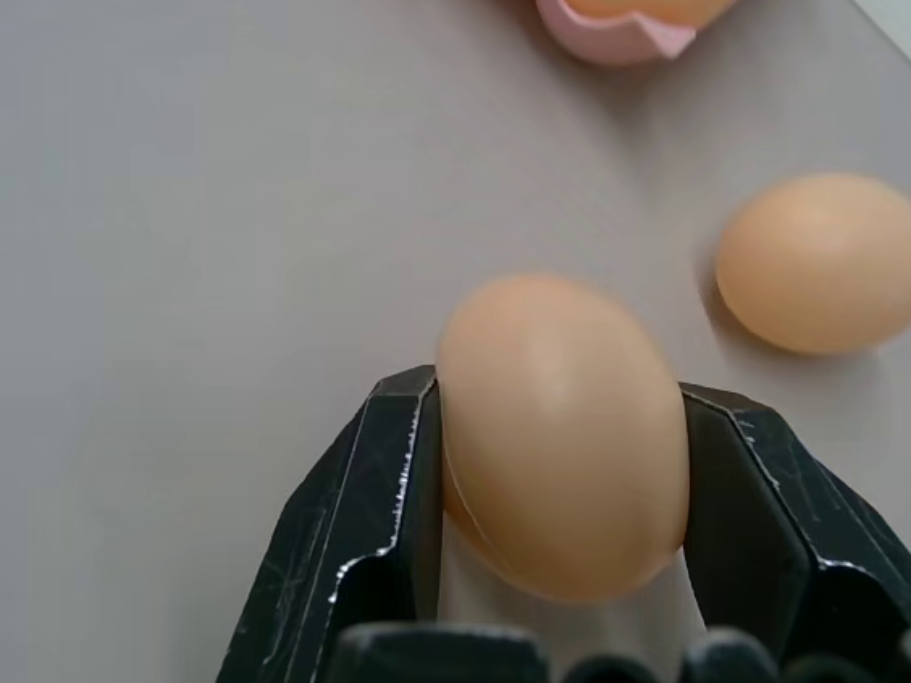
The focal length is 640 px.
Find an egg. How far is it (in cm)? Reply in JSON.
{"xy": [566, 443], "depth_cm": 8.0}
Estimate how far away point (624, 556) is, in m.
0.082
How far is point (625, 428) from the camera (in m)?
0.081
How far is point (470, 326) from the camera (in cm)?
9.3
